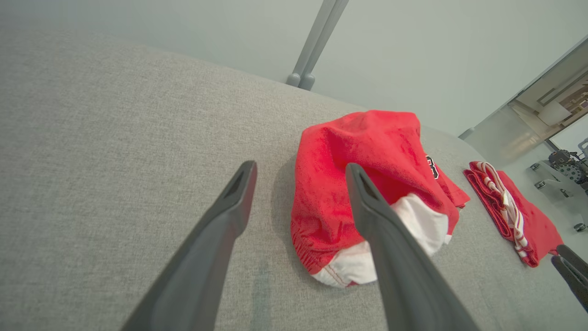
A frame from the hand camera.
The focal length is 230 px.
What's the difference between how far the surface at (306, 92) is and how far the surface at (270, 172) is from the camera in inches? 6.1
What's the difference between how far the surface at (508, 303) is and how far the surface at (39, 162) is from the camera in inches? 4.1
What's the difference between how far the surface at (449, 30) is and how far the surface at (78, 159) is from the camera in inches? 18.9
